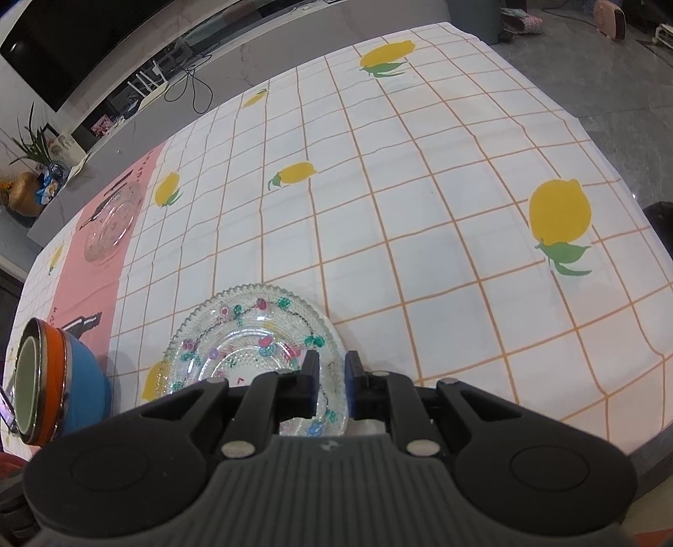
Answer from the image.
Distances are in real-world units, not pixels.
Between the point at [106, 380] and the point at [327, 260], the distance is 0.255 m.
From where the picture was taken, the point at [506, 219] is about 0.183 m away.
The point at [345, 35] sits 1.064 m from the camera.
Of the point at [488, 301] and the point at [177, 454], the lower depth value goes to the point at [177, 454].
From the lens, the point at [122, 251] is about 0.354 m away.
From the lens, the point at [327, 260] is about 0.222 m away.
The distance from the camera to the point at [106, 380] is 0.252 m.
